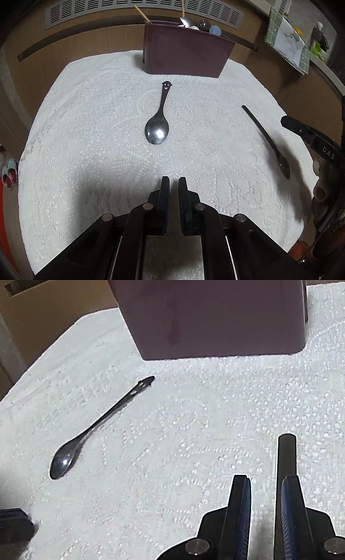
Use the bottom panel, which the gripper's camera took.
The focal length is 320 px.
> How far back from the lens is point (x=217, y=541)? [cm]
8.9
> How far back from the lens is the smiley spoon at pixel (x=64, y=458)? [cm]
27.0
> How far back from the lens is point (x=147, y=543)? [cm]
18.6
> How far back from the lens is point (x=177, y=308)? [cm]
27.7
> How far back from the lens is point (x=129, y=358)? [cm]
36.1
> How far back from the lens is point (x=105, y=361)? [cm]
37.5
